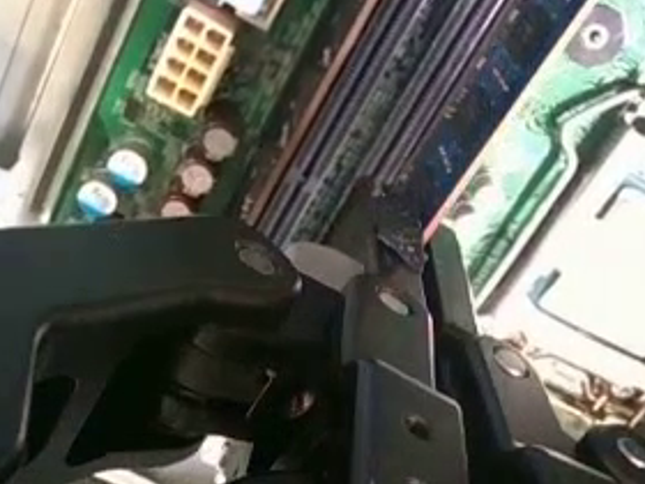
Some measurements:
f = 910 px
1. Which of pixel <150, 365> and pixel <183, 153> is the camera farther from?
Pixel <183, 153>
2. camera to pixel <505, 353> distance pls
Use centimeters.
13.1 centimeters
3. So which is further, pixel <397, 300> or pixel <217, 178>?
Pixel <217, 178>
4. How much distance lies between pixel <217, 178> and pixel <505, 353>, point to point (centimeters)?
7.7 centimeters
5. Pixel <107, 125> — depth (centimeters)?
19.0 centimeters
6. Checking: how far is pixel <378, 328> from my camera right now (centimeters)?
11.5 centimeters
